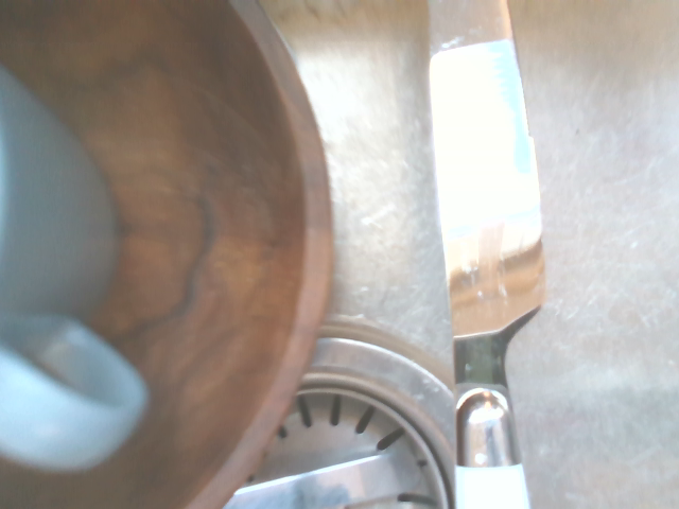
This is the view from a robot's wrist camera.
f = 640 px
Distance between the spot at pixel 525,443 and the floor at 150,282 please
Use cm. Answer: Floor not visible
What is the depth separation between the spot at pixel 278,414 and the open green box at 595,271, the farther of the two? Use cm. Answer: No open green box in view
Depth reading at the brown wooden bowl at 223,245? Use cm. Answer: 18.2
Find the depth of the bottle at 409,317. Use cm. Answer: Not in the image
